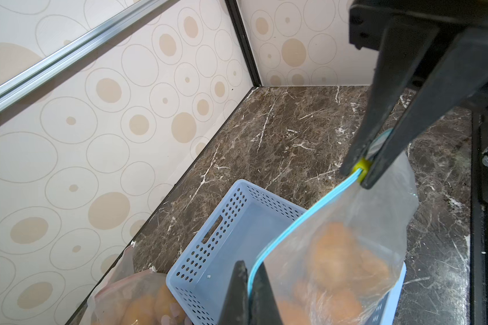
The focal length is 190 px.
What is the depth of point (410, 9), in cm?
9.3
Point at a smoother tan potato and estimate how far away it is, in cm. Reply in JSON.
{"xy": [138, 321], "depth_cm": 29.8}
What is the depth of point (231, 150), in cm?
68.8
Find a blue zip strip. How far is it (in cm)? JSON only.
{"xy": [338, 190], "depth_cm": 11.3}
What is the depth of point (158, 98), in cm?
62.1
